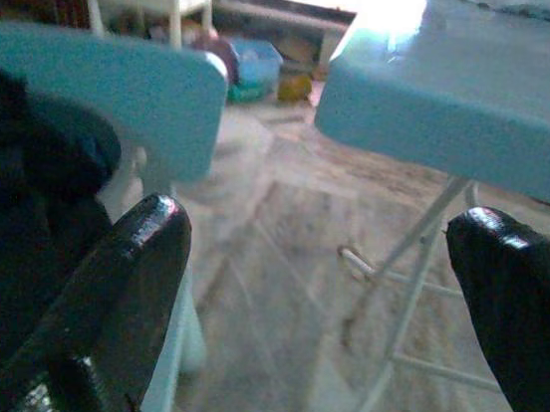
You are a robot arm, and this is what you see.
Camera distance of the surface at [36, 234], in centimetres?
Close to 26.2 centimetres.

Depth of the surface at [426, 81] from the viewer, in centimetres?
Around 21.3 centimetres.

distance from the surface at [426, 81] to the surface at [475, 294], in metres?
Estimated: 0.156 metres.

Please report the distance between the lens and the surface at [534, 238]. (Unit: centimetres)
That's 7.5 centimetres.

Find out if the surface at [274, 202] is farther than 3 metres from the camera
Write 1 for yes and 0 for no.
0

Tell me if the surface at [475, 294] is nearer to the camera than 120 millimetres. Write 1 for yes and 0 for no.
1

